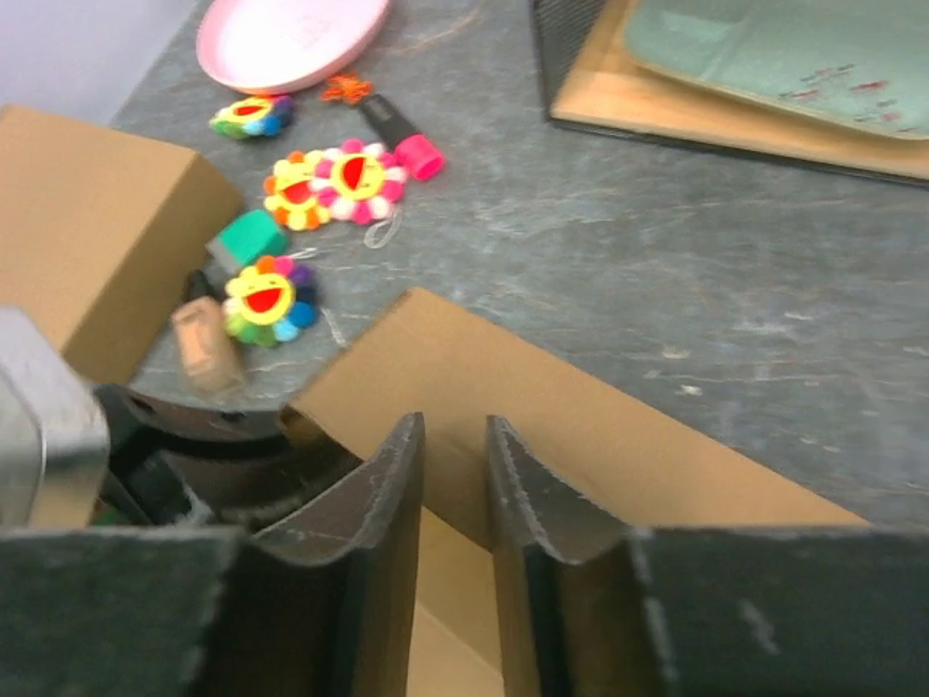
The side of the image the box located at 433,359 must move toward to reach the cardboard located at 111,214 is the left.
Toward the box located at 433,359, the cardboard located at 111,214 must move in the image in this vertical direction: down.
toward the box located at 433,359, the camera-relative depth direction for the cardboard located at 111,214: closer
